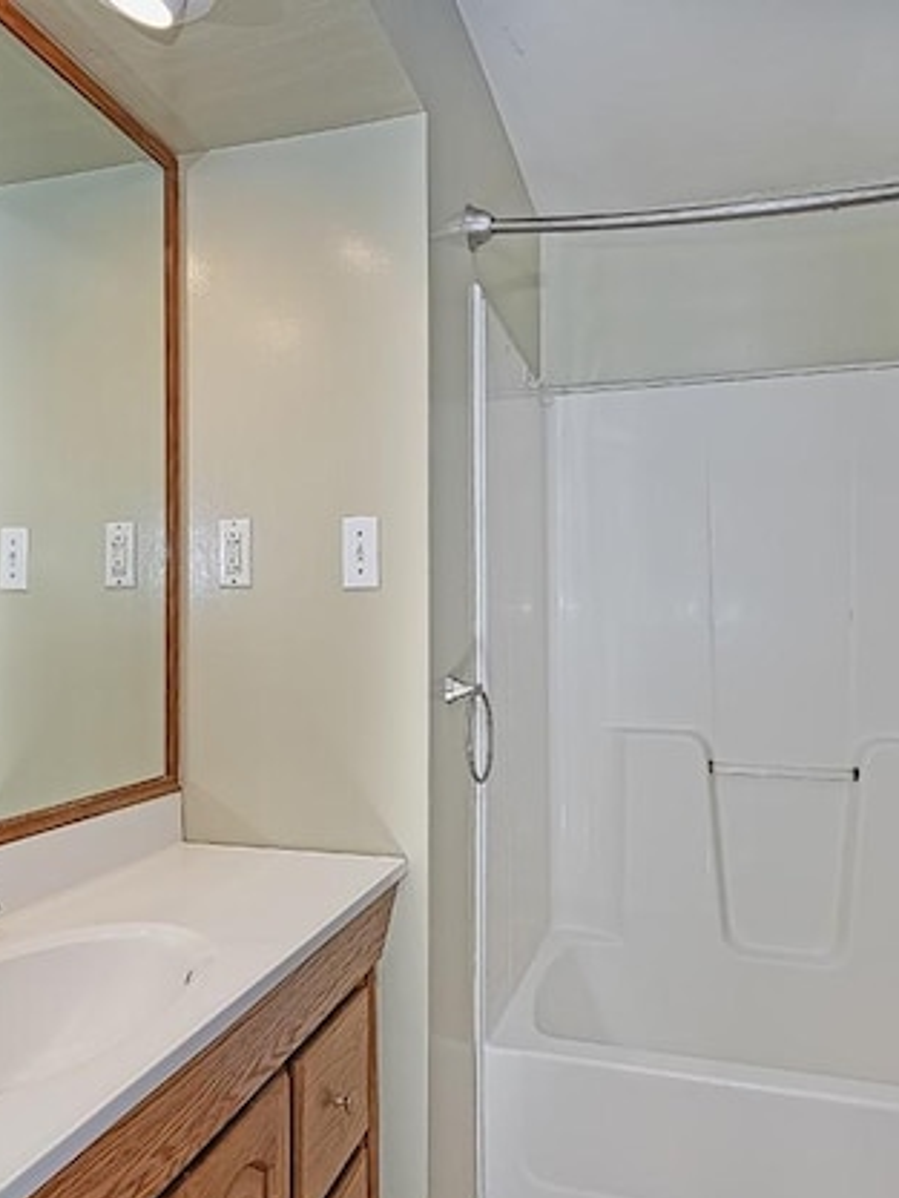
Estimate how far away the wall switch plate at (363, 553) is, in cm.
150.9
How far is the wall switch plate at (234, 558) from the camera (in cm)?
160.0
